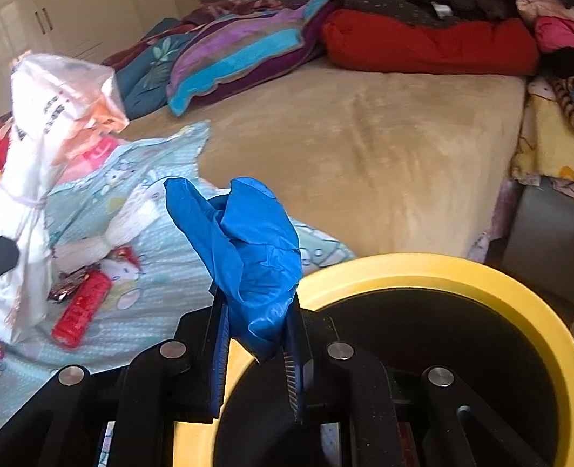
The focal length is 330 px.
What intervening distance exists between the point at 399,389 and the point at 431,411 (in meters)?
0.01

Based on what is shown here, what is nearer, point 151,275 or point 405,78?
point 151,275

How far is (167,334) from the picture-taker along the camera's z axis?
274 mm

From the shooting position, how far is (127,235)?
340 millimetres

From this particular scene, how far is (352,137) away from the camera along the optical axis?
0.46m

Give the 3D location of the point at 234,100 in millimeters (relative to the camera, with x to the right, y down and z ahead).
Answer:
(-120, -312, 728)

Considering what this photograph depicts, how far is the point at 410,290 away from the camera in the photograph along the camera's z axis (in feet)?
0.81

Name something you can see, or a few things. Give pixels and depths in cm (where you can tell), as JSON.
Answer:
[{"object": "yellow-rimmed bin", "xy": [545, 313]}, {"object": "blue glove", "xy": [247, 249], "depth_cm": 9.8}]

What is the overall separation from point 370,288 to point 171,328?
0.571 ft

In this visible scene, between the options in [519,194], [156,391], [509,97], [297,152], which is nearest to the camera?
[156,391]

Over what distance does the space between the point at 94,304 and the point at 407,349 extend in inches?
11.94

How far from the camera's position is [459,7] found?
1.860 ft

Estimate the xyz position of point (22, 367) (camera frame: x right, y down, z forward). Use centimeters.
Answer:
(-28.1, 15.6, 25.4)

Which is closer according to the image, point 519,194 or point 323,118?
point 323,118

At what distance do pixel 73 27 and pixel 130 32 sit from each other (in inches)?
21.47

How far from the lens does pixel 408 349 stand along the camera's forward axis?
0.741ft

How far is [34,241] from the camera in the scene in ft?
0.48

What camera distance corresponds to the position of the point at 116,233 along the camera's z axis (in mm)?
332
